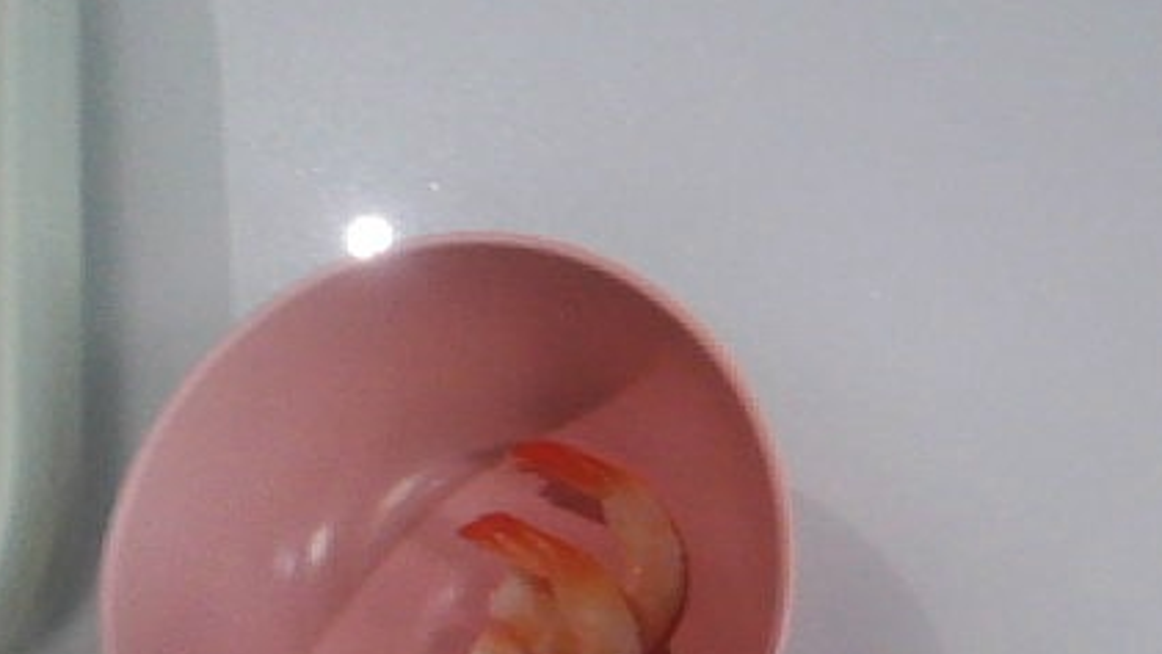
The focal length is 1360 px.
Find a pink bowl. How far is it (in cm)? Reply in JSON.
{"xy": [291, 580], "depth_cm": 30.0}
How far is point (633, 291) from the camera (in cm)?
26.1
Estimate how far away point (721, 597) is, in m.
0.27
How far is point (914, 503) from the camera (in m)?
0.30
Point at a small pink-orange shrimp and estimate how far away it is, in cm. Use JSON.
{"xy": [655, 567], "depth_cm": 28.7}
